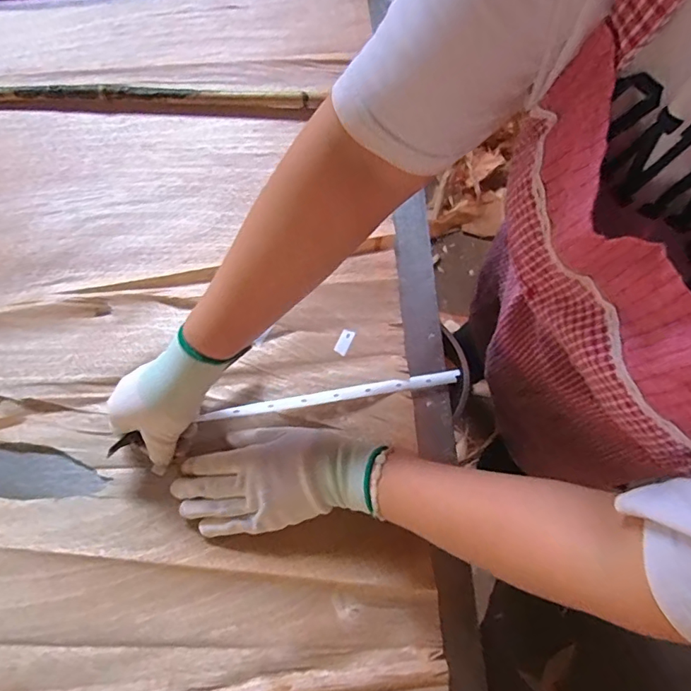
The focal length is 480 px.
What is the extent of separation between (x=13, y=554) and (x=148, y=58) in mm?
601

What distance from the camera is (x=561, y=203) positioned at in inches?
10.27

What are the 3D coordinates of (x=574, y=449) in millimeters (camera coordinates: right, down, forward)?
(282, 127, 594)

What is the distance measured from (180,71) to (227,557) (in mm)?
586

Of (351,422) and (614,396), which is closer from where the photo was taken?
(614,396)

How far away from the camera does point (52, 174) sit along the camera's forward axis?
0.57 metres

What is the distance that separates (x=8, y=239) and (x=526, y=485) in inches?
23.23

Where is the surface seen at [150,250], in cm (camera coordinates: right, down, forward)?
(-22.0, -10.7, 54.3)

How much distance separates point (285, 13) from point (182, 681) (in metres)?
0.79

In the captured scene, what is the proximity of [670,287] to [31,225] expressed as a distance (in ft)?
2.02

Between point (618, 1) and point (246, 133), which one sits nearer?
point (618, 1)

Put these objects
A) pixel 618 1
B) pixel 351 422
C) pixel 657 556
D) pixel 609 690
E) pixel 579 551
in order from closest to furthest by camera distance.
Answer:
pixel 618 1
pixel 657 556
pixel 579 551
pixel 351 422
pixel 609 690

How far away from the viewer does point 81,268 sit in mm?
535

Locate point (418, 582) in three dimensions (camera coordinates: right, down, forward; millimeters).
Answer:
(65, 212, 432)

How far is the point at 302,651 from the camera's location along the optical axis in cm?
41.7

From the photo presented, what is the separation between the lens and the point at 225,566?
433 mm

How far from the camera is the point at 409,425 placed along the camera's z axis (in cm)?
49.1

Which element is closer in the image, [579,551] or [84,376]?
[579,551]

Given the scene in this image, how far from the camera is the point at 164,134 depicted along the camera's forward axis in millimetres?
592

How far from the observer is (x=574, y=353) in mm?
311

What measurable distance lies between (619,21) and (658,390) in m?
0.17

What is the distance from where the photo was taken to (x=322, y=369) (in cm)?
50.3

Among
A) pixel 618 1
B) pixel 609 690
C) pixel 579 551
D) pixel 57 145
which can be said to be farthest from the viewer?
pixel 609 690
